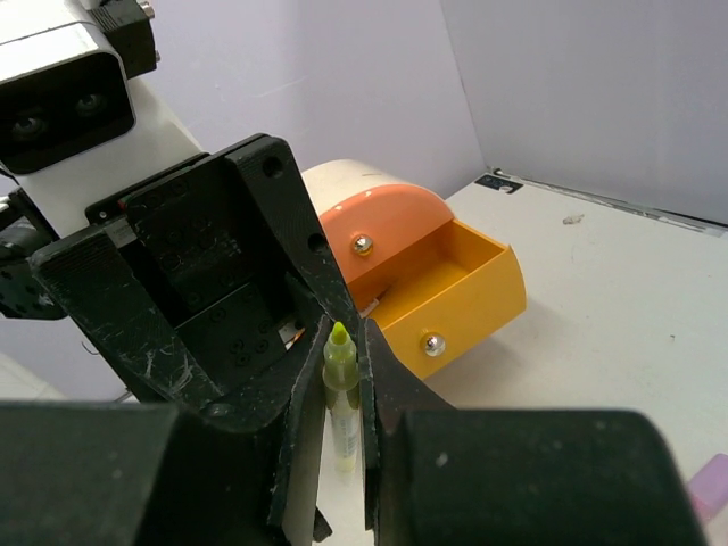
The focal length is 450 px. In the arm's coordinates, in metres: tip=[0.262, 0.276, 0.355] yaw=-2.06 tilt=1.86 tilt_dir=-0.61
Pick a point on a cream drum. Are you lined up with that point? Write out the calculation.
Cream drum: at (341, 182)
Going straight down, the gripper lands: below the image
Offset right in the image ≈ -0.048 m
Offset up in the image ≈ 0.358 m
Image right, in the arm's axes = (cos(yaw), sin(yaw)) = (cos(-2.06), sin(-2.06)) = (-0.470, -0.883)
Image up, in the arm's axes = (-sin(yaw), cos(yaw)) = (0.883, -0.470)
Move = offset right × image right + offset up × image up = -0.048 × (-0.470, -0.883) + 0.358 × (0.883, -0.470) = (0.339, -0.126) m
Goal = tip + move = (0.262, 0.276) + (0.339, -0.126) = (0.601, 0.150) m
Distance to move = √(0.339² + (-0.126)²) = 0.362 m
Lined up (within 0.02 m)? 0.362 ≥ 0.02, so no
